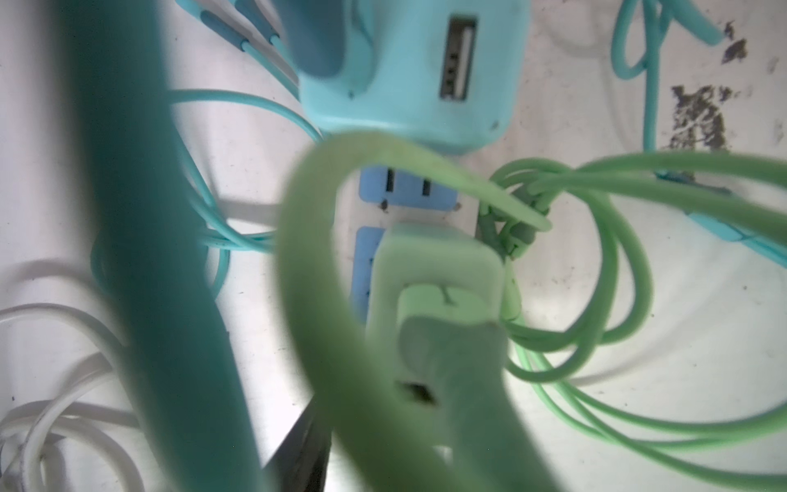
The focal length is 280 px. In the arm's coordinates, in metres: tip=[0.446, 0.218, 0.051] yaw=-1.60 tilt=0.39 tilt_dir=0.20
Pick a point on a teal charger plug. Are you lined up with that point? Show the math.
Teal charger plug: at (438, 96)
Going straight down, the gripper lands at: (396, 348)
Error right in the picture ≈ 0.013 m
Error up in the picture ≈ 0.078 m
Picture right, in the arm's axes = (cos(yaw), sin(yaw)) = (cos(-1.60), sin(-1.60)) = (-0.029, -1.000)
Picture up, in the arm's axes = (-sin(yaw), cos(yaw)) = (1.000, -0.029)
Move = error right · picture right + error up · picture up = 0.013 · (-0.029, -1.000) + 0.078 · (1.000, -0.029) = (0.078, -0.015) m
Goal = tip + move = (0.446, 0.218) + (0.078, -0.015) = (0.524, 0.203) m
Length of the move = √(0.078² + (-0.015)²) = 0.079 m
Lined up (within 0.02 m)? 0.079 ≥ 0.02, so no
